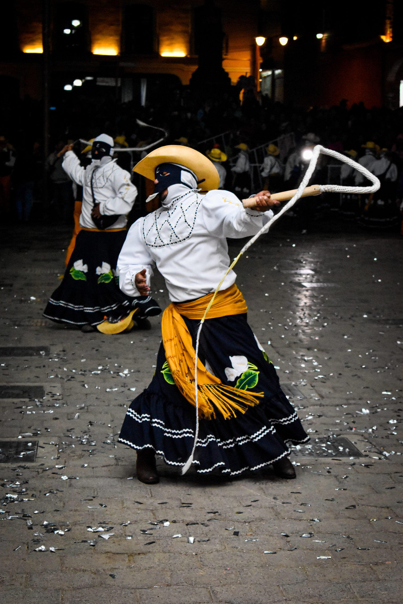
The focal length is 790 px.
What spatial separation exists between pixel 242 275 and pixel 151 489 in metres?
7.62

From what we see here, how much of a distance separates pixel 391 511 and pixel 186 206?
1927mm

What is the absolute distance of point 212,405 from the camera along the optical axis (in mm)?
4277

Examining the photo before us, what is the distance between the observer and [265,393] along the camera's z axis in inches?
171

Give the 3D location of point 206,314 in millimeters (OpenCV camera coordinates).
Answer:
(28, 69, 4312)

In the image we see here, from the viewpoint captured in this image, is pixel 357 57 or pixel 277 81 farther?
pixel 277 81

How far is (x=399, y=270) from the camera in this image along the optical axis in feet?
39.9

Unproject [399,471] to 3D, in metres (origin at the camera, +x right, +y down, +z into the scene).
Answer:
(1.13, 0.97, 4.54)

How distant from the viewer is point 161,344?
4504 mm

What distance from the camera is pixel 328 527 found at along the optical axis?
382cm

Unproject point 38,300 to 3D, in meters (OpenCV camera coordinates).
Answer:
(-2.00, -0.02, 9.72)

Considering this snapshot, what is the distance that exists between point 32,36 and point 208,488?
35.0m

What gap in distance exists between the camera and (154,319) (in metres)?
8.88

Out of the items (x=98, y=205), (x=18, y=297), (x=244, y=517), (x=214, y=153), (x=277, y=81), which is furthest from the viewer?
(x=277, y=81)

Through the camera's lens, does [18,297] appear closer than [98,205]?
No

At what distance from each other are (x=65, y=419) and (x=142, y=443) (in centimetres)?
123

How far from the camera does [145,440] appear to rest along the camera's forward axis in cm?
430

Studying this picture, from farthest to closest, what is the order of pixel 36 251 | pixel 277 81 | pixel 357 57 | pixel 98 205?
pixel 277 81 → pixel 357 57 → pixel 36 251 → pixel 98 205

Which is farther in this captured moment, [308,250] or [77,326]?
[308,250]

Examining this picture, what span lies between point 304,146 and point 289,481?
15226 mm

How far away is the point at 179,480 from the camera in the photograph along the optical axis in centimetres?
444

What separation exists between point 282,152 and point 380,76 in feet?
33.5

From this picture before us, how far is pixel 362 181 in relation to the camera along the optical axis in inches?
633
